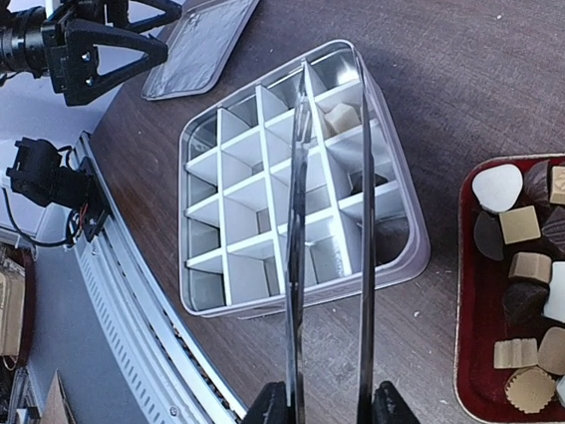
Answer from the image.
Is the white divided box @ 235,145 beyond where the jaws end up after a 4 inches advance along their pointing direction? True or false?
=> true
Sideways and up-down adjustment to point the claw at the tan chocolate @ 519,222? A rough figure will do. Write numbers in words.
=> right: five inches, up: zero inches
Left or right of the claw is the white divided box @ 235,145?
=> left
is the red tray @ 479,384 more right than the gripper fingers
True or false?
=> true
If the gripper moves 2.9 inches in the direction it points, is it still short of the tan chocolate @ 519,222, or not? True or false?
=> true
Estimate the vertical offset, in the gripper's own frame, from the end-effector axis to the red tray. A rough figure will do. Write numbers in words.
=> down: three inches
